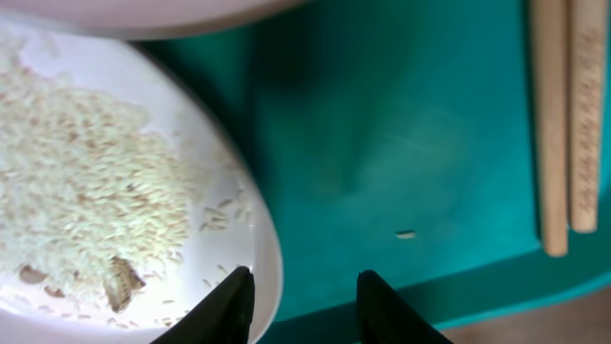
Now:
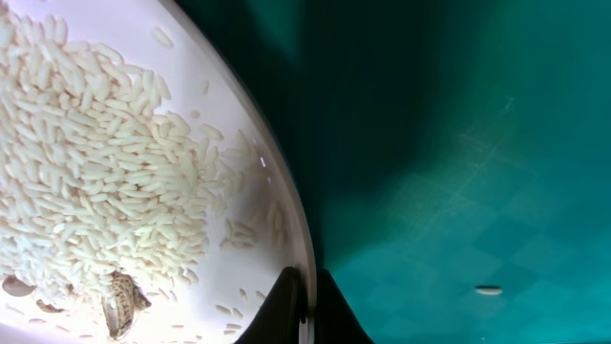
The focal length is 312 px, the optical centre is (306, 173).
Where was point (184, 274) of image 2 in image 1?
[173, 256]
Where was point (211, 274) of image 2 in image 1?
[193, 251]
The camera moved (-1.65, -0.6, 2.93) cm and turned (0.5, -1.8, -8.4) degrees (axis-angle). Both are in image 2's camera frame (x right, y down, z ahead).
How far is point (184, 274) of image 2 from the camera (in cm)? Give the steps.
Same point in image 1: (173, 256)
Lens distortion: small
Without the rotation = (173, 256) rotated by (-0.5, 1.8, 8.4) degrees = (173, 238)
Shift in y = 238 - 274 = -36 px
Pixels from centre = 238 - 173 = 65 px
Depth = (focal length × move down - pixels from centre × move ahead) / shift = (312 × (-0.6) - 65 × 2.93) / (-36) = (-187.2 - 190.45) / (-36) = -377.65 / (-36) = 10.5 cm
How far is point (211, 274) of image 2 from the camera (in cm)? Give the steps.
Same point in image 1: (193, 251)
Lens distortion: small
Without the rotation = (193, 251) rotated by (-0.5, 1.8, 8.4) degrees = (193, 237)
Shift in y = 237 - 274 = -37 px
Pixels from centre = 237 - 173 = 64 px
Depth = (focal length × move down - pixels from centre × move ahead) / shift = (312 × (-0.6) - 64 × 2.93) / (-37) = (-187.2 - 187.52) / (-37) = -374.72 / (-37) = 10.1 cm
